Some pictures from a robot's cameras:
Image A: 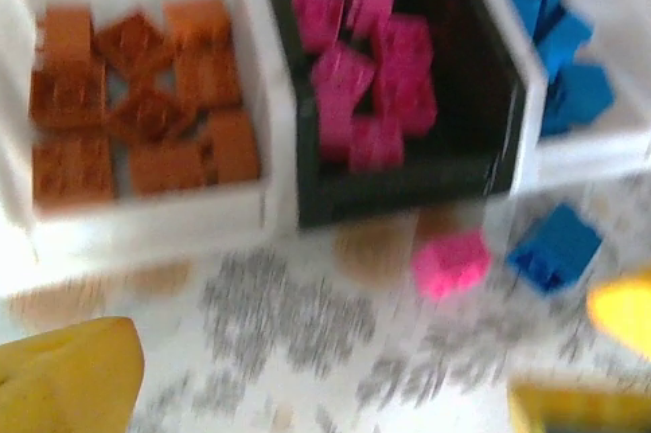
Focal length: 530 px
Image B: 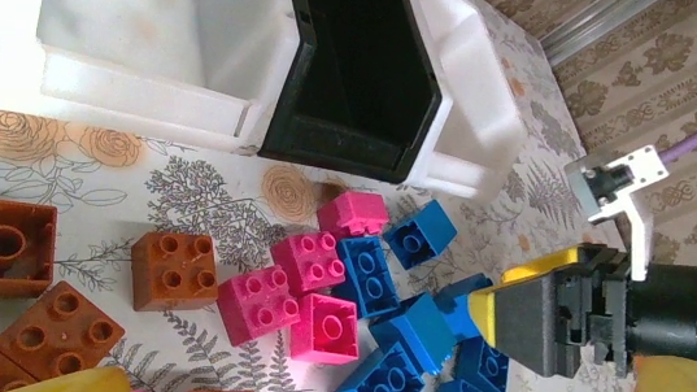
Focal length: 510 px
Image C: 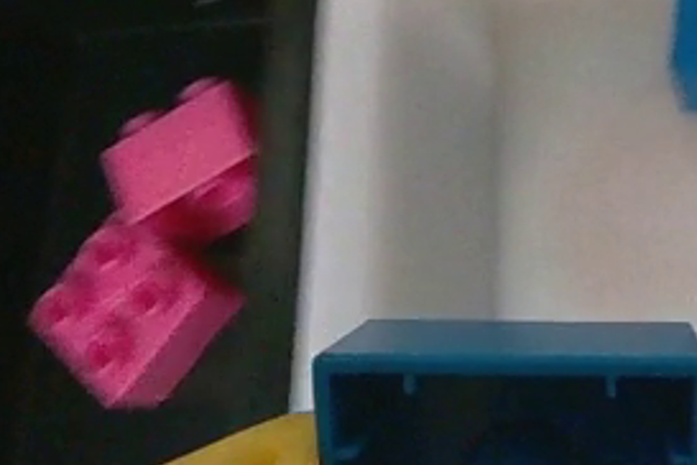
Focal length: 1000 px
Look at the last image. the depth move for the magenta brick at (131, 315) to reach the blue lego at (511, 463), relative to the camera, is closer
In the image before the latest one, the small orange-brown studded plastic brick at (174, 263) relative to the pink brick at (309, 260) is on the left.
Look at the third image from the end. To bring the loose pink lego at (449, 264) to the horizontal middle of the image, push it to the left.
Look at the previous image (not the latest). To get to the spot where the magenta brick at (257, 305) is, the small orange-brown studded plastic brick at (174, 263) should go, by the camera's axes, 0.032 m to the right, 0.023 m down and 0.022 m forward.
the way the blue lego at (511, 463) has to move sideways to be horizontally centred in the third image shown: left.
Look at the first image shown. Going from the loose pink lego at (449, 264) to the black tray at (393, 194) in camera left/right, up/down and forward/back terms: 0.028 m to the left, 0.035 m up and 0.002 m forward.
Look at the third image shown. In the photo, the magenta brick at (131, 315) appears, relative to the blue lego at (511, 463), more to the left.
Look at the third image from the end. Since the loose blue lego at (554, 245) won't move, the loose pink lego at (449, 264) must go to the right in the image to meet it.
